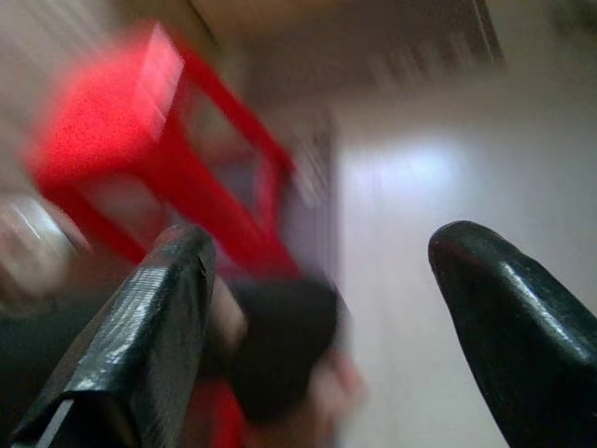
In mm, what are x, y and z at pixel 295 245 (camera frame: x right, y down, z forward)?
(-15, 51, 872)

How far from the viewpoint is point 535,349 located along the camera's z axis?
62 millimetres

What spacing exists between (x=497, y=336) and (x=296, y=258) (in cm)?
79.1

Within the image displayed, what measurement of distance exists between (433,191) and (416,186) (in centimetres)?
3.7

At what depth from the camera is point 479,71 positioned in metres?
0.922

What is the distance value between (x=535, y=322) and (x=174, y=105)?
63.1 centimetres

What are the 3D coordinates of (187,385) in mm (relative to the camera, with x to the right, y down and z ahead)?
(-23, 33, 76)

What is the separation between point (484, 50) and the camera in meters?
0.945

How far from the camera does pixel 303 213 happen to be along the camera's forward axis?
904 millimetres

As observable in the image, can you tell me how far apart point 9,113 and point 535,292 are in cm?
102.4

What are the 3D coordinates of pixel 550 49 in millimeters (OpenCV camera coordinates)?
(583, -406, 884)

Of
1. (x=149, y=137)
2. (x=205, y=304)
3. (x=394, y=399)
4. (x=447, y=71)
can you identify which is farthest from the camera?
(x=447, y=71)

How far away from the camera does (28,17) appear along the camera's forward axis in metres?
0.841

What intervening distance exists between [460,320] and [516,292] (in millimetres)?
21

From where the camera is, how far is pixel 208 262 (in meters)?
0.096

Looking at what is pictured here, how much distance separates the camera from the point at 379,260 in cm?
77.4

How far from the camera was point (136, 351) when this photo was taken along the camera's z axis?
5.8cm

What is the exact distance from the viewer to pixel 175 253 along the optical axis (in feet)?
0.269

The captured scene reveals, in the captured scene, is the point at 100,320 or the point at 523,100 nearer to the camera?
the point at 100,320

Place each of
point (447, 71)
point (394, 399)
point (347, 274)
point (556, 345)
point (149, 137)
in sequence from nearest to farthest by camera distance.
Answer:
1. point (556, 345)
2. point (149, 137)
3. point (394, 399)
4. point (347, 274)
5. point (447, 71)

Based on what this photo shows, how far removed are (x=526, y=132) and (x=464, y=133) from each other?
0.129 meters

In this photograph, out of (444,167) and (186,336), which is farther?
(444,167)

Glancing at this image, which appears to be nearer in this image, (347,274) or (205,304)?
(205,304)
